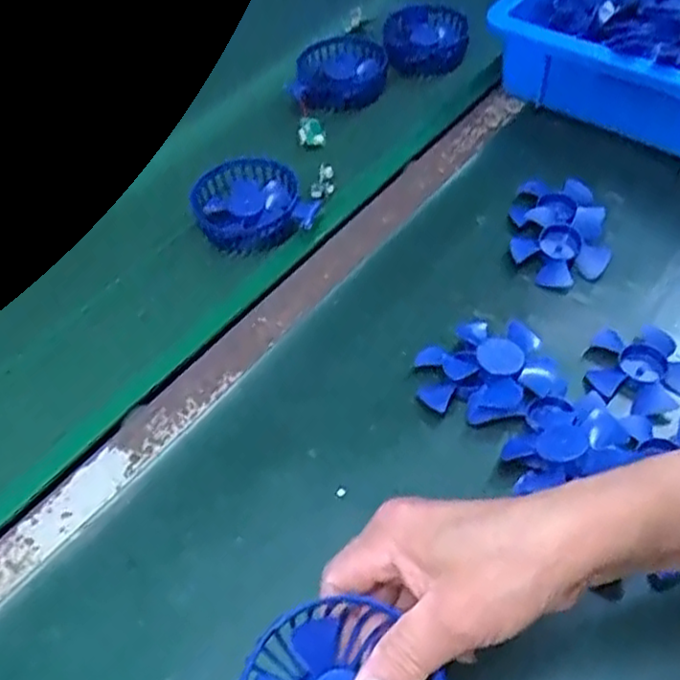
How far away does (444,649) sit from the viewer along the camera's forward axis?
11.38 inches

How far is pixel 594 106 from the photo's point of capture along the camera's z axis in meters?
0.60

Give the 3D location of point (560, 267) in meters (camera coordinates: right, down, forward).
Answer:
(0.165, -0.054, 0.526)

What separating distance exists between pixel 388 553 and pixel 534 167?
0.41 metres

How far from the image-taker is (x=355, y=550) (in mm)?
320

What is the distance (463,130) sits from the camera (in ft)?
2.09

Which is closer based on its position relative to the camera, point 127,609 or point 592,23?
point 127,609

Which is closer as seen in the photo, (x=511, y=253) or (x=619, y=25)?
(x=511, y=253)

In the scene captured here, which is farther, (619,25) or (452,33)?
(452,33)

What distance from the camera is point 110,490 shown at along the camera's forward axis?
44.6 centimetres

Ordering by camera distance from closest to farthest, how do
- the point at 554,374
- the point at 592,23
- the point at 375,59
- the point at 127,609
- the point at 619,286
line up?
the point at 127,609 < the point at 554,374 < the point at 619,286 < the point at 592,23 < the point at 375,59

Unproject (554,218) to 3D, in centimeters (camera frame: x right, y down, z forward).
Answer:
(16.9, -9.6, 55.8)

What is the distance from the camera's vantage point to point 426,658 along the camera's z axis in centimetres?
29.1

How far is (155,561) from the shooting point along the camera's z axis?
410 millimetres

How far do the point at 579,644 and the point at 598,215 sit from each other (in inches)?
12.52

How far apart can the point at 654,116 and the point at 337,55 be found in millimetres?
301

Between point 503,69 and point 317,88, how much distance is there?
174 millimetres

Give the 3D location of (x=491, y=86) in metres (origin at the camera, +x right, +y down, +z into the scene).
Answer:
(0.140, -0.234, 0.652)

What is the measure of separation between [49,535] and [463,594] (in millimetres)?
272

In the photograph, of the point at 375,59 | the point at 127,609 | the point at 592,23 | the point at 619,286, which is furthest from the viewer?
the point at 375,59

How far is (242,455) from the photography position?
45.2 cm

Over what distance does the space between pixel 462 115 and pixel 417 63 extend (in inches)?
3.28

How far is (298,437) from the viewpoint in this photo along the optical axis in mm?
464
